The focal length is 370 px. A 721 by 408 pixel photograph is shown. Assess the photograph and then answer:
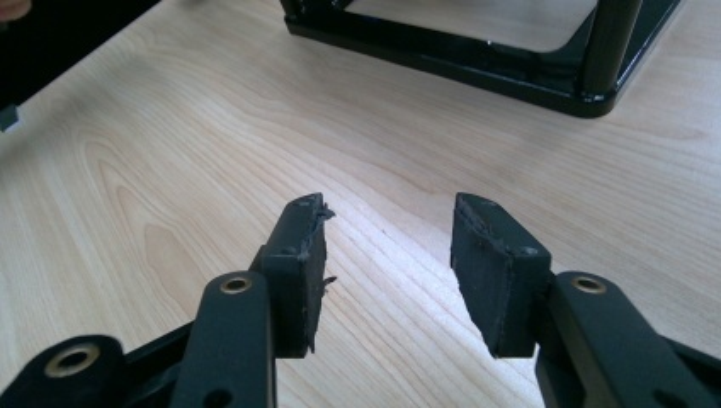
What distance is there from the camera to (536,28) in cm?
24.4

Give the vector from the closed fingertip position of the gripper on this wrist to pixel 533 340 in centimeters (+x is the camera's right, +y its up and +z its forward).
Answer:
(2.8, -2.0, -3.5)

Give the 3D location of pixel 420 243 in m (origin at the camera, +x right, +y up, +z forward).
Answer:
(0.031, -0.020, 0.185)

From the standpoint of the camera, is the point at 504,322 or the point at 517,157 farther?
the point at 517,157

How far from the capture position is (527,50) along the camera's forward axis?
219 millimetres

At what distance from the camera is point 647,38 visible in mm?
198

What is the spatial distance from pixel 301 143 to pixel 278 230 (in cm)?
17.3

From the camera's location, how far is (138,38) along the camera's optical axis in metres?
0.425

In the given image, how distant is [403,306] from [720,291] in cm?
12.1

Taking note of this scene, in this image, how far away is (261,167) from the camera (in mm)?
249

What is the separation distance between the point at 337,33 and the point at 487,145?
0.160 m

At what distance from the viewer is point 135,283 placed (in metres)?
0.228

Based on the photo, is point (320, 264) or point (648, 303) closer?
point (320, 264)

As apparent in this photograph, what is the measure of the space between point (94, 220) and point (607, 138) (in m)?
0.338

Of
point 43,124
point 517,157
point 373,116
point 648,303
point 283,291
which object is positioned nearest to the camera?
point 283,291

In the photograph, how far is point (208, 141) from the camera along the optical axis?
0.281 m

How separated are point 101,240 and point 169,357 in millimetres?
242

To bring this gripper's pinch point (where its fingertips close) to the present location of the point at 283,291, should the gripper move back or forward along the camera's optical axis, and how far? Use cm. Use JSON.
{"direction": "back", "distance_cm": 3.8}

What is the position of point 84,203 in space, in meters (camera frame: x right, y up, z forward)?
(-0.216, 0.001, 0.287)

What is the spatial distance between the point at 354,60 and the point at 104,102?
0.264 metres

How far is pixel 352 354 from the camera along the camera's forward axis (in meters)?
0.167

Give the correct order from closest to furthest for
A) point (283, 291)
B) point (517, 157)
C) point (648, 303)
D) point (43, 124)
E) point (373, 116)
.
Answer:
point (283, 291) → point (648, 303) → point (517, 157) → point (373, 116) → point (43, 124)

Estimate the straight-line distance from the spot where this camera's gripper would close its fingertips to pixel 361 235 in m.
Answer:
0.086

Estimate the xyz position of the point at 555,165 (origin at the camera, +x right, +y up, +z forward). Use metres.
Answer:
(0.100, 0.020, 0.187)

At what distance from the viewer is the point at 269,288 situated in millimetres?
74

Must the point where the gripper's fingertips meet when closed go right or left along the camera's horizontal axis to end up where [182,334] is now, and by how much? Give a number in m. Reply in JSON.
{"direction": "left", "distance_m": 0.042}

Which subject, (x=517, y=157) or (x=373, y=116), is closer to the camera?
(x=517, y=157)
